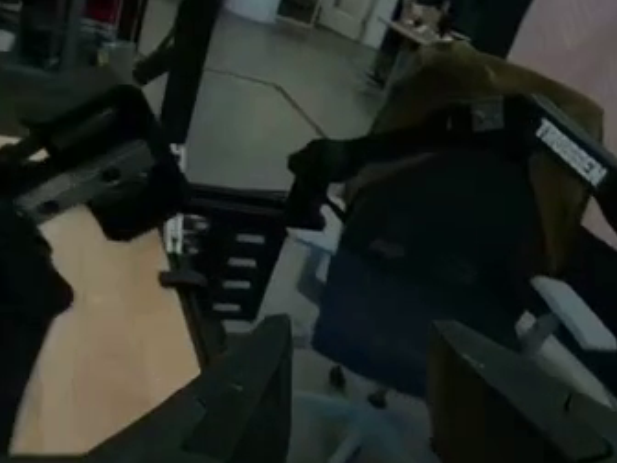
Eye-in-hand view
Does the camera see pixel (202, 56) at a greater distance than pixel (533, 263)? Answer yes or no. No
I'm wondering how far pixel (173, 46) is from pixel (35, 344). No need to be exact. Around 0.63 metres, point to point.
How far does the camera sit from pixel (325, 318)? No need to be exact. Somewhere near 1.38 metres.
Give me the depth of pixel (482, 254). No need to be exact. 1.57 metres or so.
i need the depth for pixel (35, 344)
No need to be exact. Roughly 0.19 metres from the viewpoint.
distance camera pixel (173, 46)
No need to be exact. Roughly 0.75 metres.
